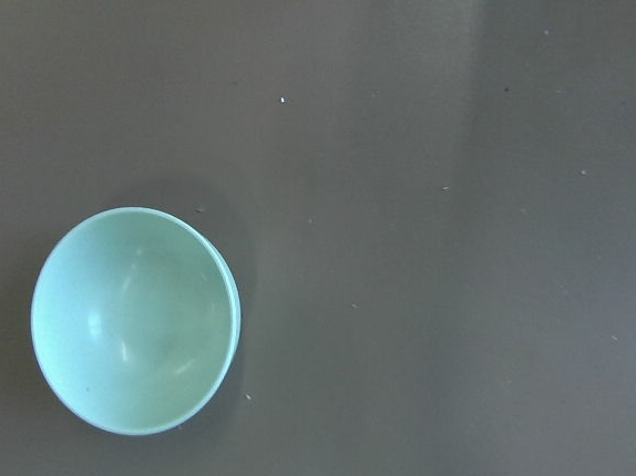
Looking through the camera, the spot at pixel (x=321, y=244) is about 369mm away.
The range from the camera to the spot at pixel (x=520, y=203) is 349mm.
In camera coordinates, the spot at pixel (x=59, y=7) has a depth of 403mm.
The picture puts the spot at pixel (x=309, y=151) at a depth of 375mm.
